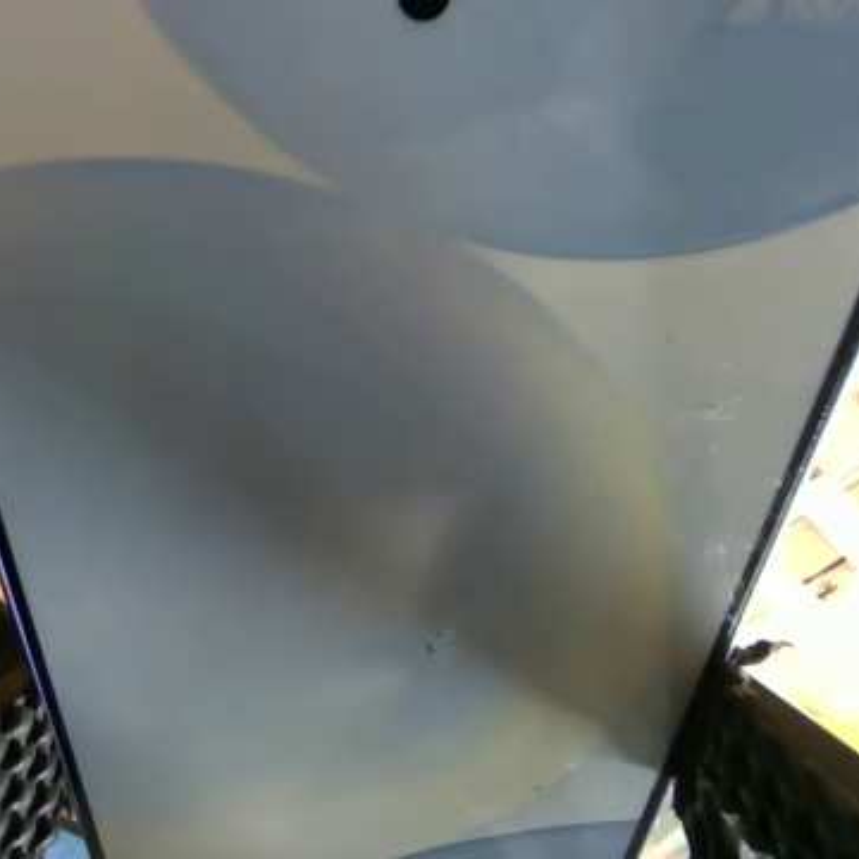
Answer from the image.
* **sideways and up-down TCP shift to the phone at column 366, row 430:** right: 0.3 centimeters, up: 4.2 centimeters
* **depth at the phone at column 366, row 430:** 6.9 centimeters
